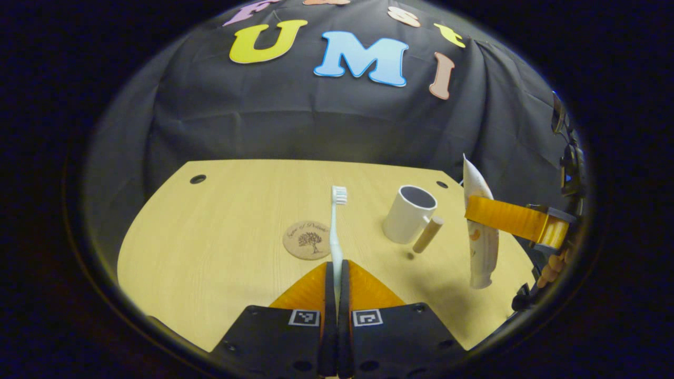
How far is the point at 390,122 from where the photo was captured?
26.44 inches

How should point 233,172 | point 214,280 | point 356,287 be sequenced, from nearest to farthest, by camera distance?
1. point 356,287
2. point 214,280
3. point 233,172

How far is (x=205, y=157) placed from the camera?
0.628 metres

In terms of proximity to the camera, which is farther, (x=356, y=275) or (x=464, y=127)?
(x=464, y=127)

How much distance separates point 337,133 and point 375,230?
503mm

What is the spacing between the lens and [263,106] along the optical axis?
567 millimetres

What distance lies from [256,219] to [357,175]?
1.327 feet

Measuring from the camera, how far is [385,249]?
32.8 cm

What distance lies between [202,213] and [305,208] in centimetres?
27.8

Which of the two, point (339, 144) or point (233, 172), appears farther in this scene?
point (339, 144)

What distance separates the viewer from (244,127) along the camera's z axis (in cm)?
59.9

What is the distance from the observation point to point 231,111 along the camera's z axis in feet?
1.782

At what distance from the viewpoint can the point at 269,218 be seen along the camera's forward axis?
363mm

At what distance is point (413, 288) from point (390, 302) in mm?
231

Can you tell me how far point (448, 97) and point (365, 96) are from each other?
0.473 meters

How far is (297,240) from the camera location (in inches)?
12.58

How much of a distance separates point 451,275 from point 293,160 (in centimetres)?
70.4

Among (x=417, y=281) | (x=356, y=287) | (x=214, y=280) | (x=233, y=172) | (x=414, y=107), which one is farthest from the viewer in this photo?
(x=414, y=107)

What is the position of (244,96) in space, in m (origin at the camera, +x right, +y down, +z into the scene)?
(-0.387, -0.458, 0.520)

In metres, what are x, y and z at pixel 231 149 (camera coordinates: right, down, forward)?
(-0.478, -0.221, 0.640)

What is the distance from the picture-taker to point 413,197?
370 mm

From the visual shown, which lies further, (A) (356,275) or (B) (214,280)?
(B) (214,280)

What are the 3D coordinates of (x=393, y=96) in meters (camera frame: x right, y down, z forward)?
(0.250, -0.479, 0.600)
